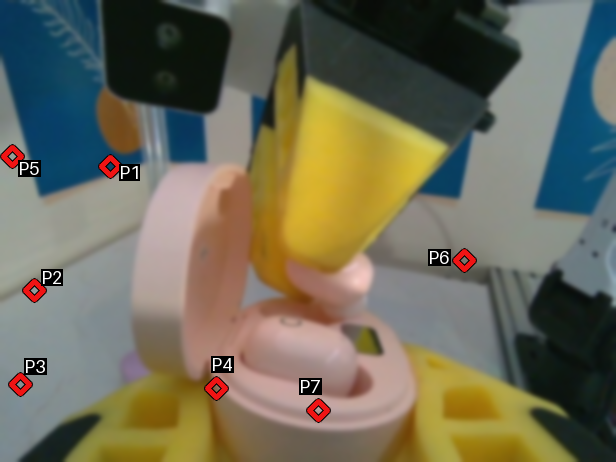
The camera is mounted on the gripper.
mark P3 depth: 16.7 inches
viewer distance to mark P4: 2.5 inches
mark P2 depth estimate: 23.3 inches
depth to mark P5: 22.4 inches
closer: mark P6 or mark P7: mark P7
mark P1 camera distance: 29.6 inches
